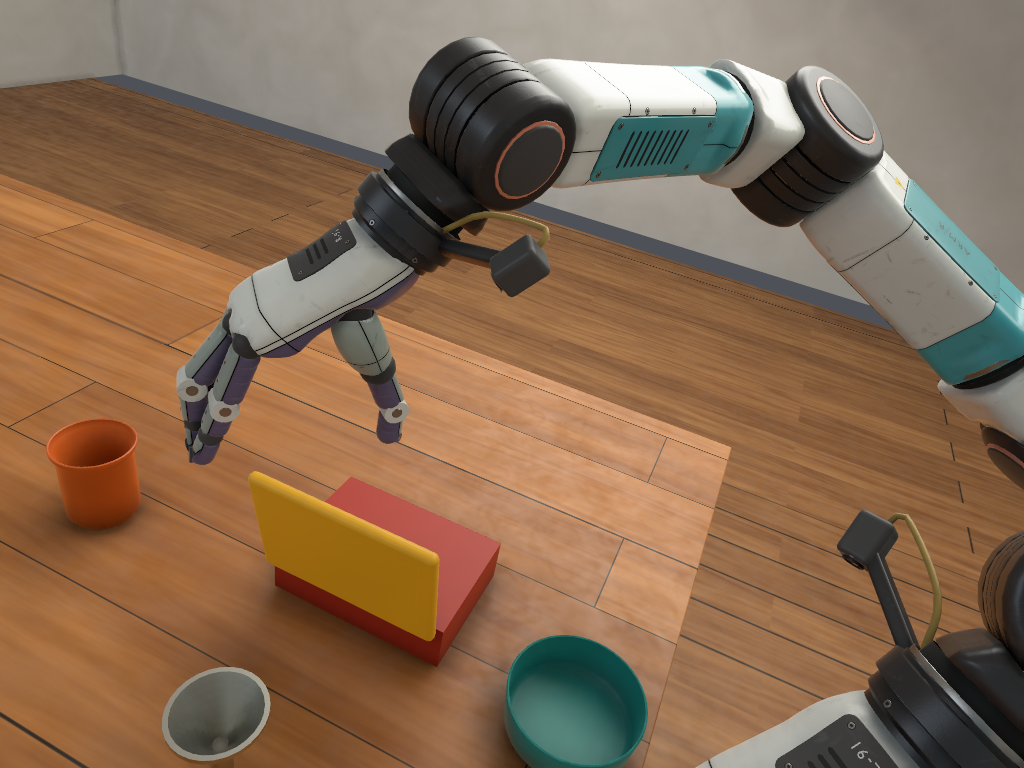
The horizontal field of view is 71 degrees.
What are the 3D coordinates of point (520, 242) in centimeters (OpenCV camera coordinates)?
(0.4, -6.9, 35.0)

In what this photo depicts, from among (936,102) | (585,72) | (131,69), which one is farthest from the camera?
(131,69)

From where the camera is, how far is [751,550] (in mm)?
2142

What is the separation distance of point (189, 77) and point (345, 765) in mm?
5535

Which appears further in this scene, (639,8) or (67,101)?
(67,101)

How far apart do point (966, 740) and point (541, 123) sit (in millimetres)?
322

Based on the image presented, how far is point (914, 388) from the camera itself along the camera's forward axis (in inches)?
126.70

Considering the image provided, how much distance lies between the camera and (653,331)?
127.96 inches

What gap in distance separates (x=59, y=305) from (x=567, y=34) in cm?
348.7

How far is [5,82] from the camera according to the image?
179.60 inches

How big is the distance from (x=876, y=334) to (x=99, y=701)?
3783 mm

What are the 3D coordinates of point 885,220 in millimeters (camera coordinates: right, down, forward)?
(293, -128, 561)

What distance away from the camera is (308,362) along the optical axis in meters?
1.15

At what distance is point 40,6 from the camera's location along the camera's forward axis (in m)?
4.60

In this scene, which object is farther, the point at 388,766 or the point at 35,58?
the point at 35,58

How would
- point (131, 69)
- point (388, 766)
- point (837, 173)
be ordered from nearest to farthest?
point (837, 173) → point (388, 766) → point (131, 69)

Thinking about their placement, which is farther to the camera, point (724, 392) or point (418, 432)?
point (724, 392)

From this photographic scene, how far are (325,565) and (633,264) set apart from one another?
341.5 cm

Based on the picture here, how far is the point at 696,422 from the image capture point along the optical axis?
2678 millimetres

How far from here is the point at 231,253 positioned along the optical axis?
10.447ft

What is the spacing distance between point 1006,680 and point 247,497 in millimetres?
798

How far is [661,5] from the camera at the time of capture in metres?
3.71

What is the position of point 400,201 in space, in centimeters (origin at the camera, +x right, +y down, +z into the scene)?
(-5.9, -9.7, 38.1)
